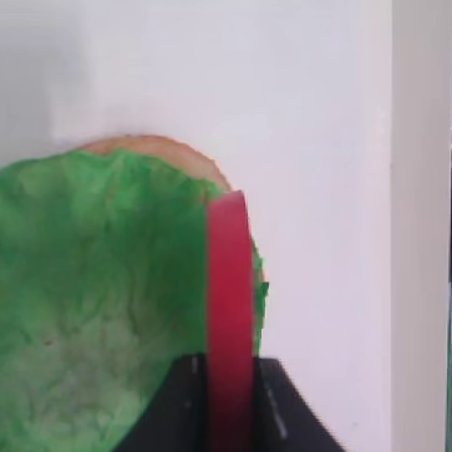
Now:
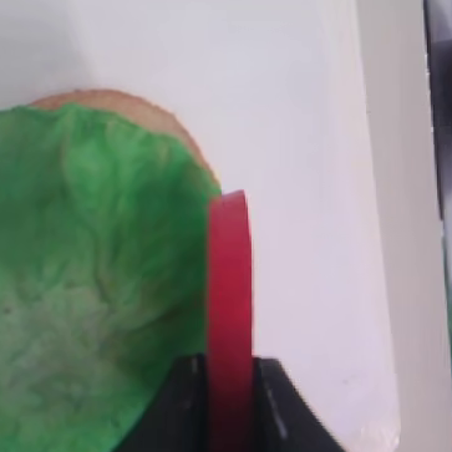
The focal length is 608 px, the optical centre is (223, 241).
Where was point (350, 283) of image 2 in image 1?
[358, 336]
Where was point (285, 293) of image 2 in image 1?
[298, 341]
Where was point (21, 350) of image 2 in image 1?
[55, 381]
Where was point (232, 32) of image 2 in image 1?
[273, 94]
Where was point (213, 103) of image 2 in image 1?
[250, 158]
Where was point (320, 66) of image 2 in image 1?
[350, 130]
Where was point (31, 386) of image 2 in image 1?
[60, 416]
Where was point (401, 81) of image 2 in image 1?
[424, 151]
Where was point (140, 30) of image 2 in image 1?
[191, 85]
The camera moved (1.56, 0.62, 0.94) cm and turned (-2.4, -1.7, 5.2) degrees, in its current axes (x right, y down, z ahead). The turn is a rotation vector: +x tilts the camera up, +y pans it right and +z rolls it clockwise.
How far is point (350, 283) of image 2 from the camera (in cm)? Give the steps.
In image 1: (358, 336)
Lens distortion: small
Corrected for the turn = (358, 336) rotated by (2.4, 1.7, -5.2) degrees = (383, 297)
Shift in x = 383 - 350 = 33 px
Pixels from centre = 383 - 223 = 160 px
Depth = (focal length × move right - pixels from centre × move ahead) / shift = (608 × 1.56 - 160 × 0.94) / 33 = (948.48 - 150.4) / 33 = 798.08 / 33 = 24.2 cm
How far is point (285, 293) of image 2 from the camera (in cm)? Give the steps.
In image 1: (298, 341)
Lens distortion: small
Corrected for the turn = (298, 341) rotated by (2.4, 1.7, -5.2) degrees = (323, 307)
Shift in x = 323 - 285 = 38 px
Pixels from centre = 323 - 223 = 100 px
Depth = (focal length × move right - pixels from centre × move ahead) / shift = (608 × 1.56 - 100 × 0.94) / 38 = (948.48 - 94) / 38 = 854.48 / 38 = 22.5 cm
